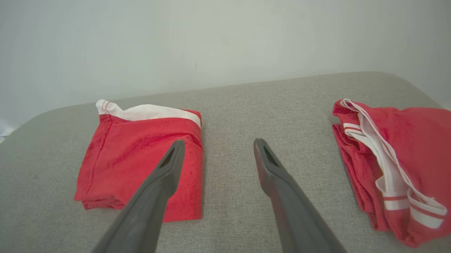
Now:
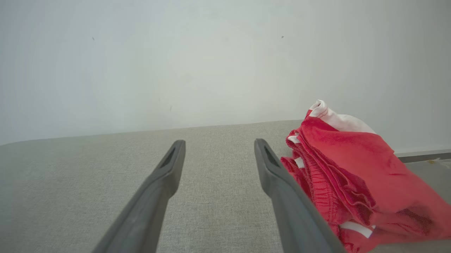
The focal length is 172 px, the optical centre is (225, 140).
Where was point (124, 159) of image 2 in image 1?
hidden
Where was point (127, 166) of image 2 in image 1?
hidden
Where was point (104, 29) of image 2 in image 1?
out of view
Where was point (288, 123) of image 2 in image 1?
[337, 77]
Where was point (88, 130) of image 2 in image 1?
[116, 92]
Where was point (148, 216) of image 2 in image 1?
on the gripper
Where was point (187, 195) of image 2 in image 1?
[229, 166]
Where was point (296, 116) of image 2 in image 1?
[343, 67]
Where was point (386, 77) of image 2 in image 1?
out of view
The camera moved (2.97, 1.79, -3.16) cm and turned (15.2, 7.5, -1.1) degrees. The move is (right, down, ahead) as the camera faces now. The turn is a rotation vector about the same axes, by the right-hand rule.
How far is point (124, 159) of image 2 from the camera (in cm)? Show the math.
Same point in image 1: hidden, so can't triangulate
Depth by eye ≈ 34.2 cm
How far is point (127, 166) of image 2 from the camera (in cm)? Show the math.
Same point in image 1: hidden, so can't triangulate
Depth by eye ≈ 32.2 cm
